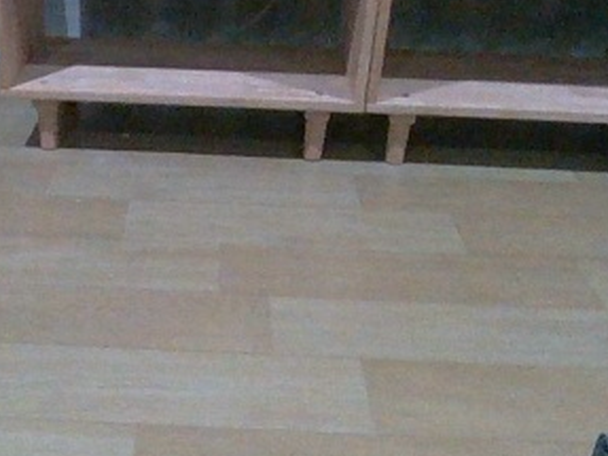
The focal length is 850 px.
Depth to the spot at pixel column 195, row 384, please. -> 90.5 cm
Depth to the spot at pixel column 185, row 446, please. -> 82.0 cm
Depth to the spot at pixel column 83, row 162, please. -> 139.0 cm
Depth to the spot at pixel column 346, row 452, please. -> 84.0 cm
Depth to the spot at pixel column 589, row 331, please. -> 107.7 cm
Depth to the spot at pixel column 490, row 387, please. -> 96.0 cm
